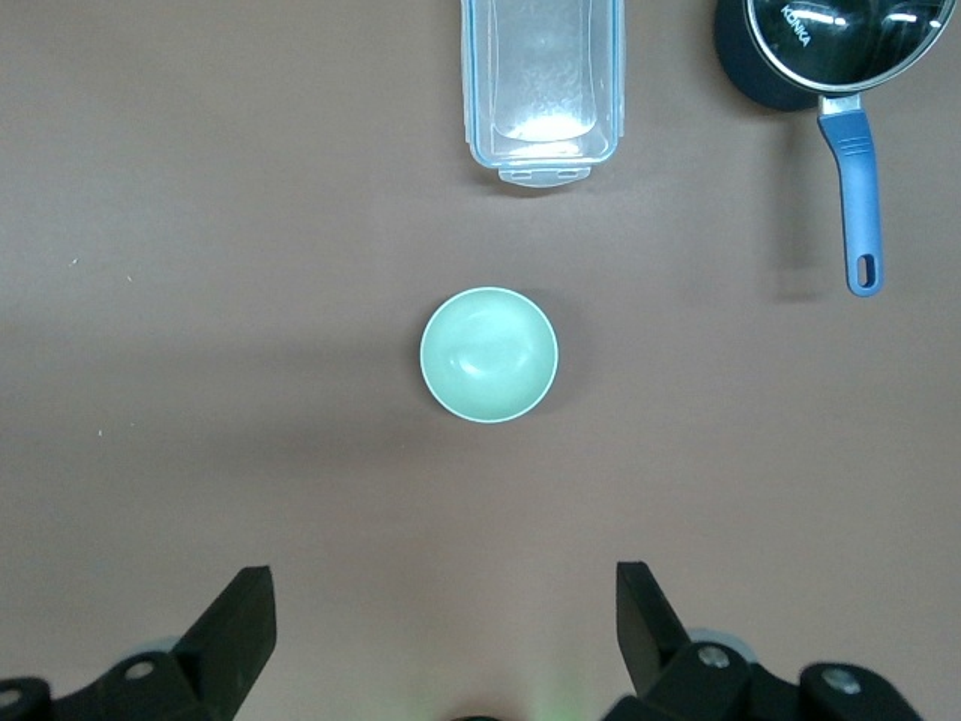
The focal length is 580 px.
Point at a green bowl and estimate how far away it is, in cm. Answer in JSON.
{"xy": [488, 344], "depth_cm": 60.2}
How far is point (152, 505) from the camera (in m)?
0.648
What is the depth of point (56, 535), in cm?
65.7
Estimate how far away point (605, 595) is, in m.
0.654
